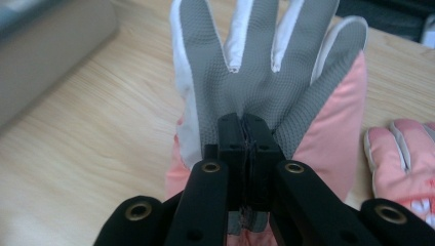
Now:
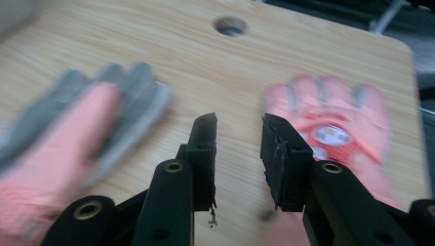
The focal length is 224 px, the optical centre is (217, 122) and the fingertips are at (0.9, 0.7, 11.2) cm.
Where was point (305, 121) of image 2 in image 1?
[425, 187]
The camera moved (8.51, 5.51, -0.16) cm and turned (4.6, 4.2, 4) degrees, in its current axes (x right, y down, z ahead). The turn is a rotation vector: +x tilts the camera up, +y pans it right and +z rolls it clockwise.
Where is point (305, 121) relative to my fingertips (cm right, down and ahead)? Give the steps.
Same point in image 1: (425, 187)
Lens distortion: small
Without the rotation = (425, 187) rotated by (-4.6, -4.2, -4) degrees = (405, 188)
Disparity in x = 405 − 305 = 100 px
Pixels from centre = 405 − 217 = 188 px
Depth = (focal length × move right − pixels from centre × move ahead) ÷ disparity = (224 × 8.51 − 188 × (-0.16)) ÷ 100 = (1906.24 − (-30.08)) ÷ 100 = 1936.32 ÷ 100 = 19.4 cm
Right of the camera = (x − centre x) × depth ÷ focal length = (305 − 217) × 19.4 ÷ 224 = 7.6 cm
Down from the camera = (y − centre y) × depth ÷ focal length = (121 − 122) × 19.4 ÷ 224 = -0.1 cm
Offset = (right, down, depth) − fingertips = (7.6, -0.1, 19.4) − (0.9, 0.7, 11.2) = (6.7, -0.8, 8.2) cm
If I closed now, would that point be between the fingertips? no
